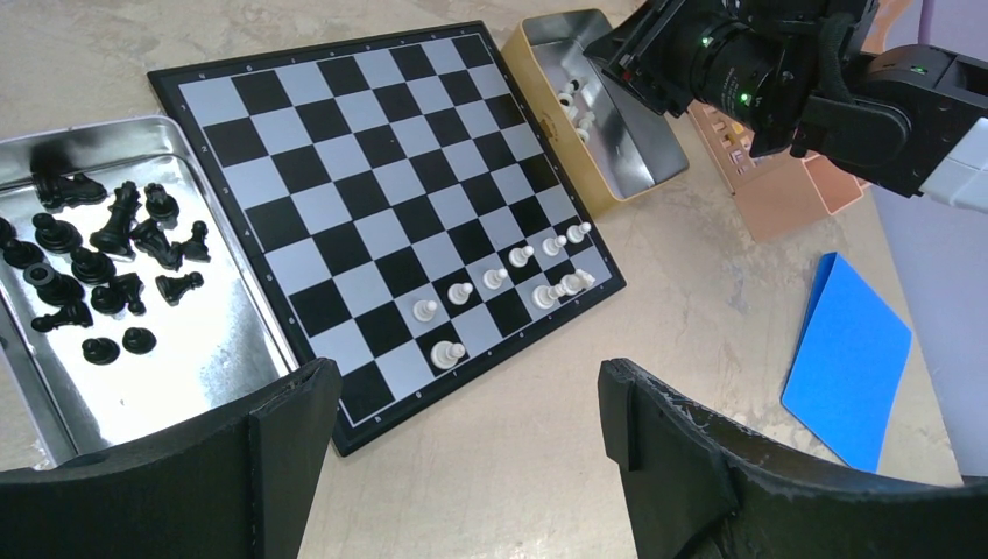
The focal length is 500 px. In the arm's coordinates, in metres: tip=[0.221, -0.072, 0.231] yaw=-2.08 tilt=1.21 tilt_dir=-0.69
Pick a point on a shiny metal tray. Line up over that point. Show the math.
Shiny metal tray: pixel (97, 407)
Going straight down, the gripper lands at: (347, 420)
Error right in the picture ≈ -0.138 m
Error up in the picture ≈ 0.001 m
Picture right, in the arm's axes = (cos(yaw), sin(yaw)) = (cos(-2.08), sin(-2.08)) = (-0.487, -0.873)
Picture up, in the arm's axes = (-sin(yaw), cos(yaw)) = (0.873, -0.487)
Move = error right · picture right + error up · picture up = -0.138 · (-0.487, -0.873) + 0.001 · (0.873, -0.487) = (0.068, 0.120) m
Goal = tip + move = (0.221, -0.072) + (0.068, 0.120) = (0.289, 0.048) m
Distance to move = √(0.068² + 0.120²) = 0.138 m
Lined up before moving (within 0.02 m)? 0.138 ≥ 0.02, so no
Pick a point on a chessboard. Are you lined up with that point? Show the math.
Chessboard: pixel (393, 186)
Going straight down, the gripper lands at: (347, 420)
Error right in the picture ≈ 0.013 m
Error up in the picture ≈ 0.170 m
Picture right, in the arm's axes = (cos(yaw), sin(yaw)) = (cos(-2.08), sin(-2.08)) = (-0.487, -0.873)
Picture up, in the arm's axes = (-sin(yaw), cos(yaw)) = (0.873, -0.487)
Move = error right · picture right + error up · picture up = 0.013 · (-0.487, -0.873) + 0.170 · (0.873, -0.487) = (0.142, -0.094) m
Goal = tip + move = (0.221, -0.072) + (0.142, -0.094) = (0.363, -0.166) m
Distance to move = √(0.142² + (-0.094)²) = 0.170 m
Lined up (within 0.02 m)? 0.170 ≥ 0.02, so no
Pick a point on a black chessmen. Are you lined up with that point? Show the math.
Black chessmen: pixel (56, 233)
Going straight down, the gripper lands at: (347, 420)
Error right in the picture ≈ -0.175 m
Error up in the picture ≈ 0.095 m
Picture right, in the arm's axes = (cos(yaw), sin(yaw)) = (cos(-2.08), sin(-2.08)) = (-0.487, -0.873)
Picture up, in the arm's axes = (-sin(yaw), cos(yaw)) = (0.873, -0.487)
Move = error right · picture right + error up · picture up = -0.175 · (-0.487, -0.873) + 0.095 · (0.873, -0.487) = (0.168, 0.107) m
Goal = tip + move = (0.221, -0.072) + (0.168, 0.107) = (0.389, 0.035) m
Distance to move = √(0.168² + 0.107²) = 0.199 m
Lined up (within 0.02 m)? 0.199 ≥ 0.02, so no
